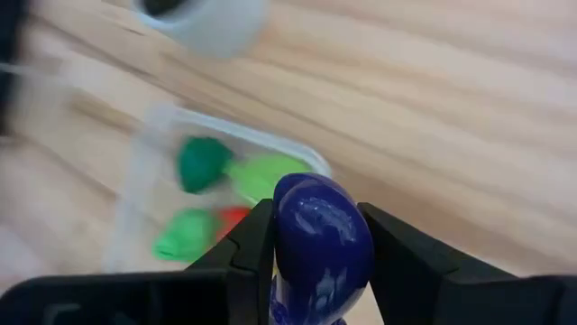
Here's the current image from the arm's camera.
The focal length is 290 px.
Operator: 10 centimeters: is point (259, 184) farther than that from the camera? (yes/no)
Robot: yes
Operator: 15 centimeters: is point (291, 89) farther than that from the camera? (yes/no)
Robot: yes
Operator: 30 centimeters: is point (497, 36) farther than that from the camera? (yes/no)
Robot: no
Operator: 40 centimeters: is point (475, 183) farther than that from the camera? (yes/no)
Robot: no
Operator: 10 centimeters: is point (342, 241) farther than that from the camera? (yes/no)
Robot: no
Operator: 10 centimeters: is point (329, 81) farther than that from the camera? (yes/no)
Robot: yes
